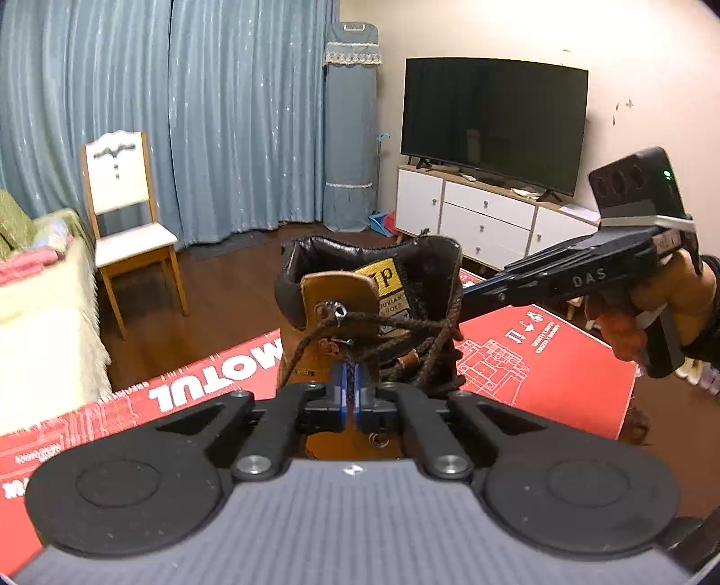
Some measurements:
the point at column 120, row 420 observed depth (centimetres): 25.6
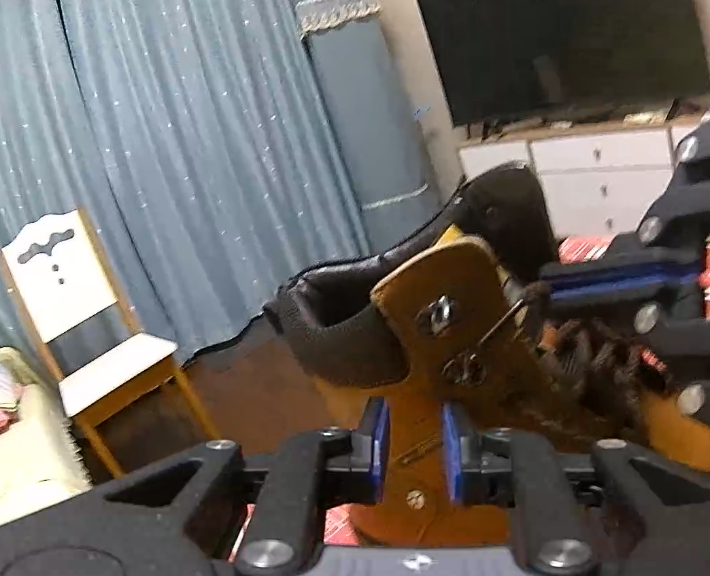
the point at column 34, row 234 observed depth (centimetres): 155.7
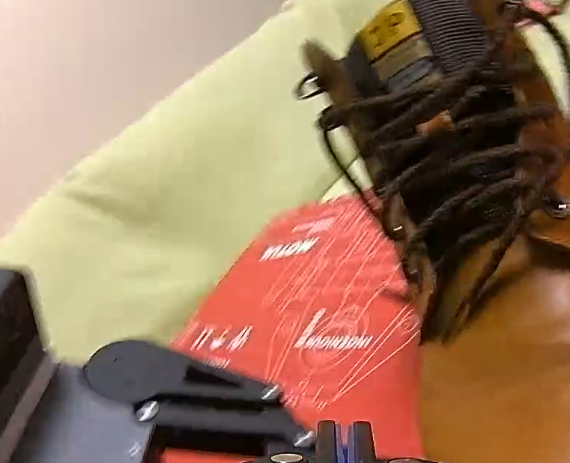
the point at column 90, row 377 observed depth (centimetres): 19.1
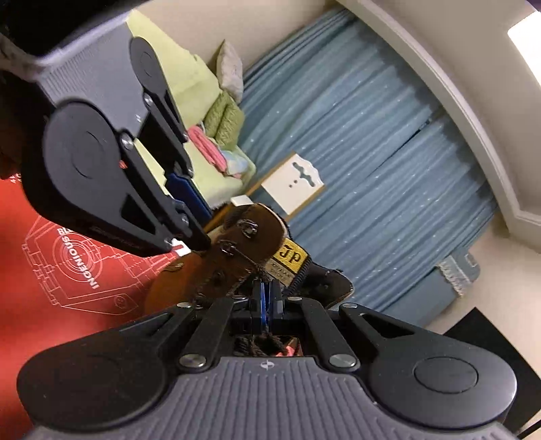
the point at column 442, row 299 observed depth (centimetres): 194.3
